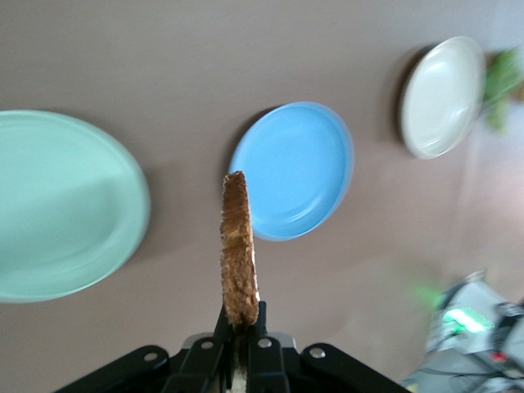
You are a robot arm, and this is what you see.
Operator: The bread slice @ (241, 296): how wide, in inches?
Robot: 0.5 inches.
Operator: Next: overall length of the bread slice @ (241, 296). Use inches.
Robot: 2.9 inches.
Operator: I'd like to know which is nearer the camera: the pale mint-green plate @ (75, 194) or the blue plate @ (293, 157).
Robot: The pale mint-green plate.
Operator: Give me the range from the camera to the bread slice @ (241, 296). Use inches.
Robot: 5.1 inches.
